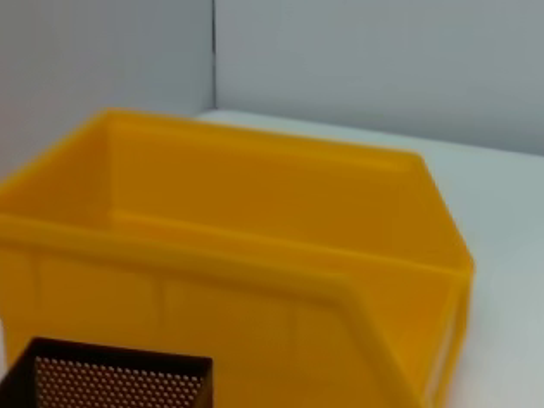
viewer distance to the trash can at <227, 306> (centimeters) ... 47
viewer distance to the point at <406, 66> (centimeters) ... 91
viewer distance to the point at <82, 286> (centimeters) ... 49
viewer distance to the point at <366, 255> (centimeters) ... 58
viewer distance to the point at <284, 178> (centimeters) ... 57
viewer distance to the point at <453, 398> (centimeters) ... 57
